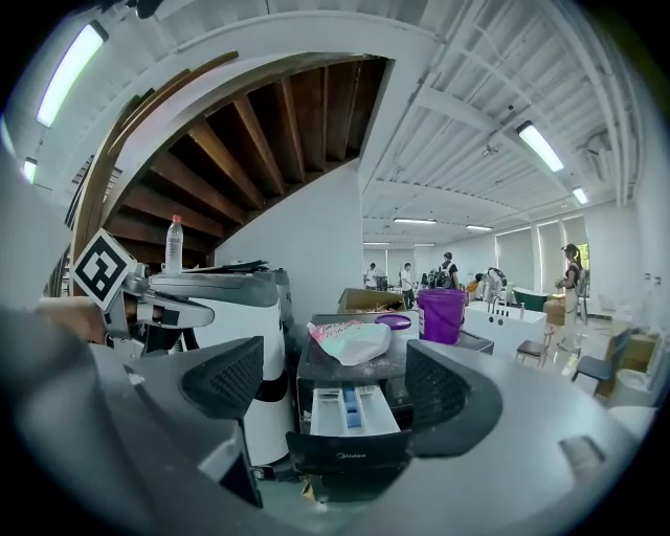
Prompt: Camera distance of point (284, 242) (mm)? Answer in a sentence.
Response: The range from the camera to point (284, 242) is 1664mm.

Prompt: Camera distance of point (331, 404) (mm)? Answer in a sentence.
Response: The range from the camera to point (331, 404) is 295mm.

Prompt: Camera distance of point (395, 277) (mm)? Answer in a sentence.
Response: The range from the camera to point (395, 277) is 4561mm.

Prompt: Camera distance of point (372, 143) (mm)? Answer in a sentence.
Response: The range from the camera to point (372, 143) is 1373mm.

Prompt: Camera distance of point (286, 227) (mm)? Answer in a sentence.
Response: The range from the camera to point (286, 227) is 1670mm.

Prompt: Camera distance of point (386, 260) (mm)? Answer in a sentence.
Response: The range from the camera to point (386, 260) is 4668mm.

